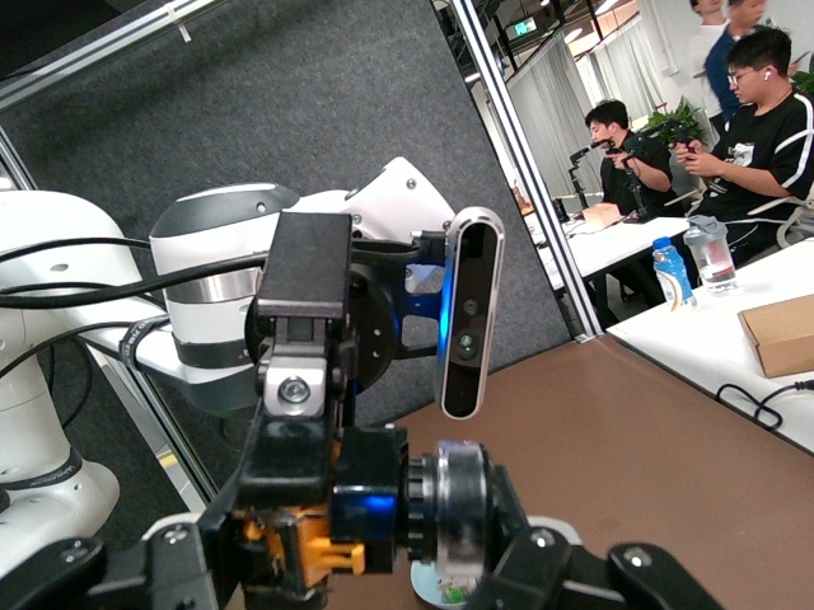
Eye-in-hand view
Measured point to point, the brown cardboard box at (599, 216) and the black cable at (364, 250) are 104.5 inches apart.
